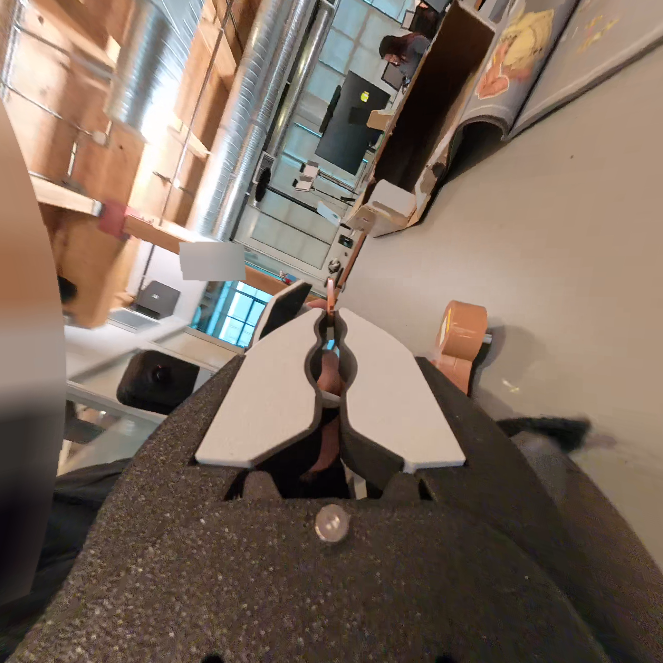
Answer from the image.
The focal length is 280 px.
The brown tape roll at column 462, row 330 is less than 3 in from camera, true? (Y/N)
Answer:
N
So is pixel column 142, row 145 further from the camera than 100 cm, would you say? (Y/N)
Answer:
Y
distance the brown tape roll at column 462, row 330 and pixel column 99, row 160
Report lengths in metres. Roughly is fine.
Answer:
3.87 m or so.
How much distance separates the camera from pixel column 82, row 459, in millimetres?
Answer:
It's 2544 mm away.
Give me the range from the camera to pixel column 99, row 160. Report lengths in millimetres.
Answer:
It's about 2724 mm away.
